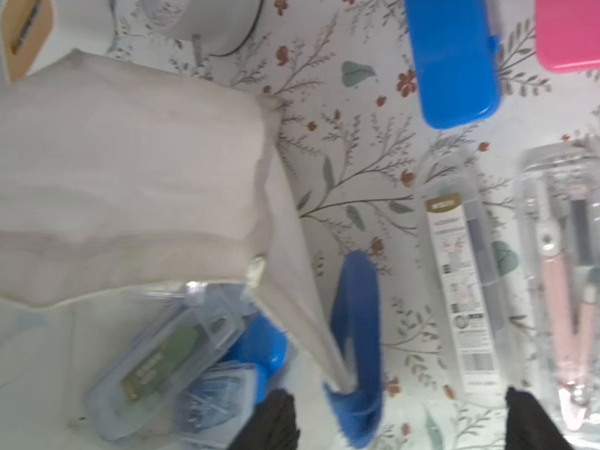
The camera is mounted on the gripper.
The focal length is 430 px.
**Question:** Estimate the real-world distance between the spot at pixel 564,414 and the spot at pixel 596,429. Reply in plain English.
**Answer:** Just about 17 mm.

**Question:** Estimate the real-world distance between the spot at pixel 383,438 and the spot at pixel 316,252. Reply in plain English.
**Answer:** Just about 139 mm.

**Question:** Estimate the real-world distance between the spot at pixel 479,138 and the spot at pixel 357,53. Reply in plain English.
**Answer:** Just about 113 mm.

**Question:** distance camera the spot at pixel 357,53
Reply in plain English.
**Answer:** About 303 mm from the camera.

**Question:** Quick one: the spot at pixel 316,252 or the spot at pixel 596,429, which is farther out from the camera? Reply in plain English.
**Answer:** The spot at pixel 316,252 lies farther out.

**Question:** ok so the spot at pixel 479,138 and the spot at pixel 383,438, which one is further away from the camera in this shot
Reply in plain English.
**Answer:** The spot at pixel 383,438 is more distant.

